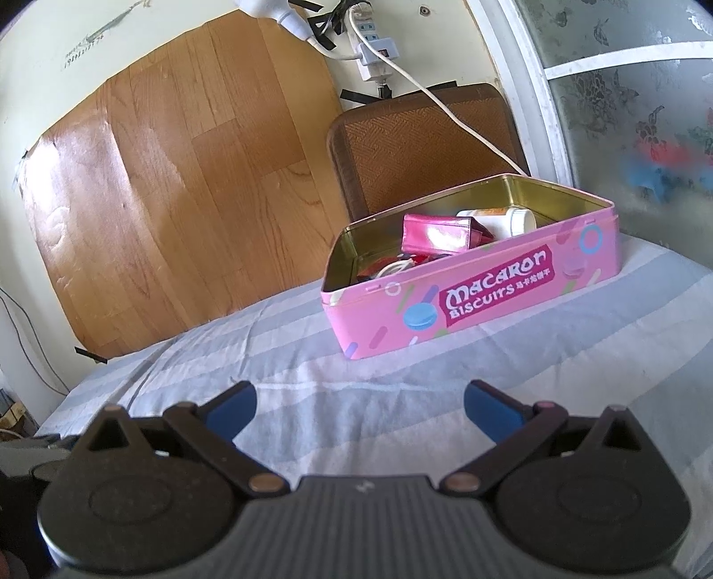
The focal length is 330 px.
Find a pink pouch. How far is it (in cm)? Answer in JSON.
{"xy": [427, 234], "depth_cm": 38.5}
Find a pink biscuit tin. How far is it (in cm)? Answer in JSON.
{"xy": [456, 292], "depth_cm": 27.0}
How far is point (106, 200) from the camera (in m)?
0.474
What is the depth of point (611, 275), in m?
0.259
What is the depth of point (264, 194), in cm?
53.8
